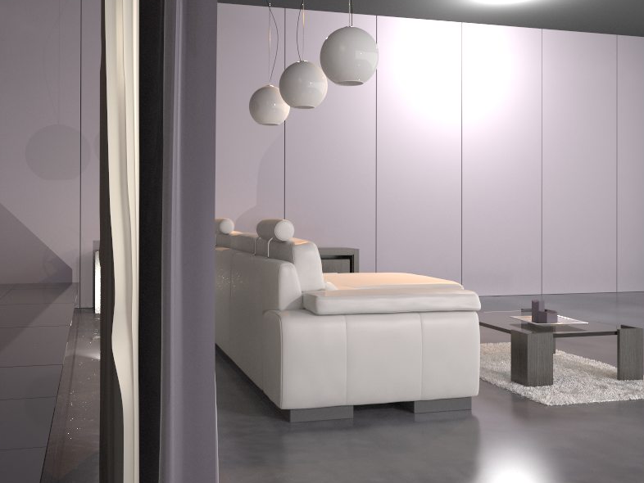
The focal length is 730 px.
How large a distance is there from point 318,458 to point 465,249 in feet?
18.6

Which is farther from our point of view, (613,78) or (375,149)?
(613,78)

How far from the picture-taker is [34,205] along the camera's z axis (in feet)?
21.8

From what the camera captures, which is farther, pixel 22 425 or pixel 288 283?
pixel 288 283

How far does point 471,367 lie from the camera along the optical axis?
130 inches

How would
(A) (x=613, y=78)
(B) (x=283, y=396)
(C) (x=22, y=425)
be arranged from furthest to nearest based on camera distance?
(A) (x=613, y=78), (B) (x=283, y=396), (C) (x=22, y=425)

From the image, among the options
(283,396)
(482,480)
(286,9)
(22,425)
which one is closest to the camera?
(22,425)

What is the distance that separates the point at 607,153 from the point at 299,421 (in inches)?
262

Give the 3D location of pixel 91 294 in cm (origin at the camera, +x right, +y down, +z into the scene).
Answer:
(-219, 50, 682)

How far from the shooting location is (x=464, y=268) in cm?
803

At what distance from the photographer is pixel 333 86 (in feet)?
24.6

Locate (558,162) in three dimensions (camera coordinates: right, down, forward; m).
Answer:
(2.68, -0.90, 8.34)

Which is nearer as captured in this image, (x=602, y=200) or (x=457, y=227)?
(x=457, y=227)

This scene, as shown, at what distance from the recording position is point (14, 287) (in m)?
5.68

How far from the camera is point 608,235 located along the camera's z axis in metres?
8.57

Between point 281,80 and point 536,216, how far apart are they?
4.68 metres

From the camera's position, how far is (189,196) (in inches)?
54.6

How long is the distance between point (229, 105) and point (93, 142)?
1.37m

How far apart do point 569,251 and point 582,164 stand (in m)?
1.01

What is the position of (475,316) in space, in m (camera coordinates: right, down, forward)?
(0.69, 0.34, 3.31)

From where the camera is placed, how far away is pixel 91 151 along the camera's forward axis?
6779 mm

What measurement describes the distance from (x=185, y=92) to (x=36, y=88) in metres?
5.86

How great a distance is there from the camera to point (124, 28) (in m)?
0.99
